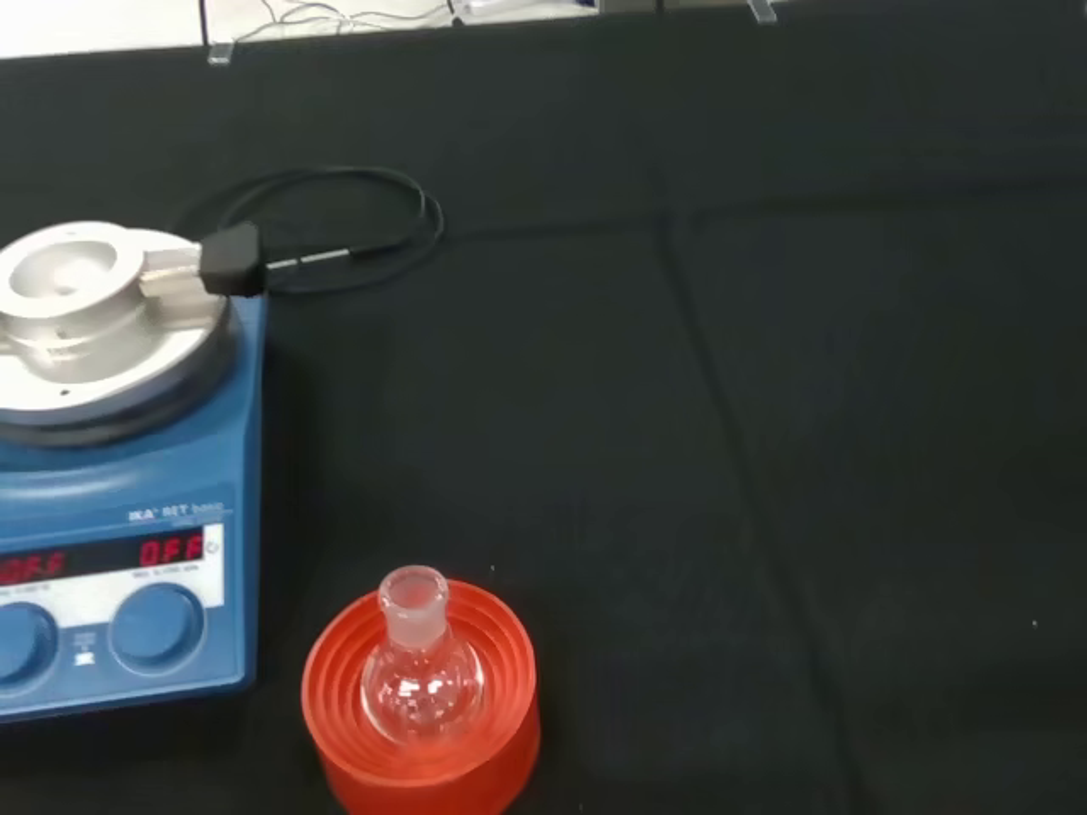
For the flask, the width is 4.4 centimeters.
